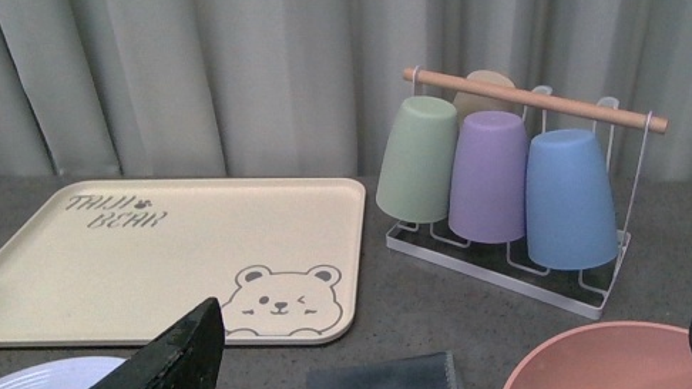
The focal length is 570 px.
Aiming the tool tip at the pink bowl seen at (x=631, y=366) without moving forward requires 15.0 cm to the right and 23.1 cm down.
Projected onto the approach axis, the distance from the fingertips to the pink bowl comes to 19.6 cm.
